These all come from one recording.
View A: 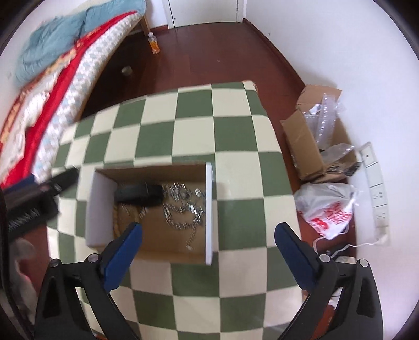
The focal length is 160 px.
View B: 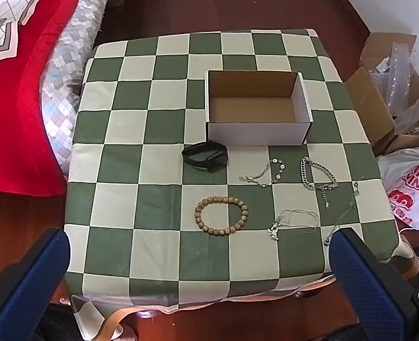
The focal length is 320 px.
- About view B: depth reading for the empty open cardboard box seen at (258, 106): 59.6cm
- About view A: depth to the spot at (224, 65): 96.0cm
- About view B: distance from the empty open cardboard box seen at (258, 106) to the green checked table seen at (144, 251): 34.0cm
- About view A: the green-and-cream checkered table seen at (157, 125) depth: 29.5cm
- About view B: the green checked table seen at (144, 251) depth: 46.8cm
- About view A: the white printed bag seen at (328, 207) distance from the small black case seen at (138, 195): 62.0cm
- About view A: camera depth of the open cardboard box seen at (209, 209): 17.4cm
